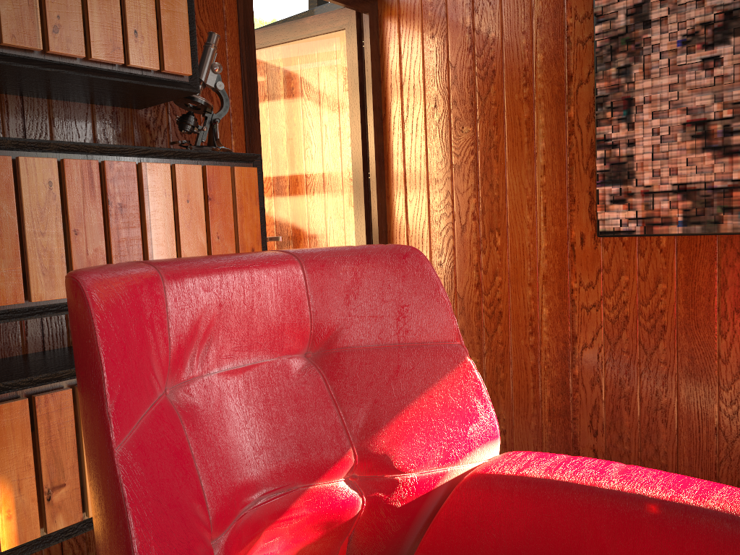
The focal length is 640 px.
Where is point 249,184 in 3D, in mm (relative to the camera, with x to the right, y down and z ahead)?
(-341, -264, 1819)

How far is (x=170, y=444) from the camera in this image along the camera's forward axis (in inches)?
27.7

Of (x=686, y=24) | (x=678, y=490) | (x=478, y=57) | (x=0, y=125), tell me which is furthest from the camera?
(x=478, y=57)

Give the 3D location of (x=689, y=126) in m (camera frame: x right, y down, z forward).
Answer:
(0.95, -0.45, 1.92)

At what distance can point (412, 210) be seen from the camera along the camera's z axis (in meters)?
2.69

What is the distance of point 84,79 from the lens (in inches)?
59.1

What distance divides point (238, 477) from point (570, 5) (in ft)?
6.52

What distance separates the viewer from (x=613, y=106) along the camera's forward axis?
2.07 m

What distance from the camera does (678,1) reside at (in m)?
1.91

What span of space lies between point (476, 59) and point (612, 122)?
619 millimetres

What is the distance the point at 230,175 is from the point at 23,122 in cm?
53

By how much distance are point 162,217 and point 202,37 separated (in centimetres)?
77

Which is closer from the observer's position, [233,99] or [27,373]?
[27,373]

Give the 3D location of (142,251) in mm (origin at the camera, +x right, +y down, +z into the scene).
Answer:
(-568, -64, 1602)

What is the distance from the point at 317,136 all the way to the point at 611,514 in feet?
7.71

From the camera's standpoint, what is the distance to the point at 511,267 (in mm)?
2419

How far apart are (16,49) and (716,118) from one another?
185 cm

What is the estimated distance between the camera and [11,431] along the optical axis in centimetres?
135

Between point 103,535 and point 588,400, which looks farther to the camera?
point 588,400

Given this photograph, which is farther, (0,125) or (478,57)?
(478,57)

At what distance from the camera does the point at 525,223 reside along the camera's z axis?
2364 millimetres

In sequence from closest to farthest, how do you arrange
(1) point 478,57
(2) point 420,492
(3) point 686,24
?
(2) point 420,492
(3) point 686,24
(1) point 478,57

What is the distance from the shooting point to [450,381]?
3.17 feet
